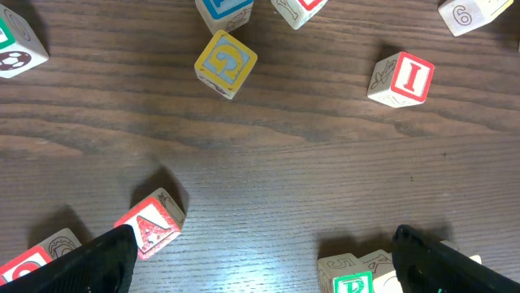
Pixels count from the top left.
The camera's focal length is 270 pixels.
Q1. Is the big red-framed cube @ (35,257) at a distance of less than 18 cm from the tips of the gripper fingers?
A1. Yes.

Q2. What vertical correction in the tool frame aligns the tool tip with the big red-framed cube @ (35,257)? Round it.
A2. Down by 2 in.

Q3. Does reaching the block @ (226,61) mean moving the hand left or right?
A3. Left.

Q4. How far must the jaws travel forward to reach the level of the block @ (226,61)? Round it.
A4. 4 in.

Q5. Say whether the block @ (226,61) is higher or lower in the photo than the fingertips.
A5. Higher.

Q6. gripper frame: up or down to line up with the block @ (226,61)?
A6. Up.

